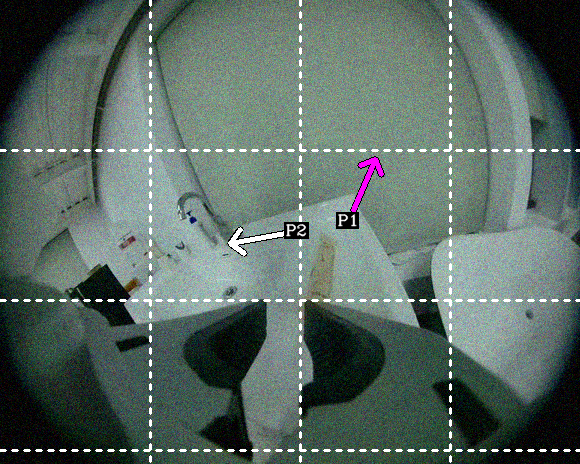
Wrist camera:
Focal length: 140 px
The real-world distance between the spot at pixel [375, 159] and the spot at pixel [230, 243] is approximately 68.6 cm.
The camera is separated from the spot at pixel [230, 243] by 55.9 cm.
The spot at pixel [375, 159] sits 44.7 cm from the camera.
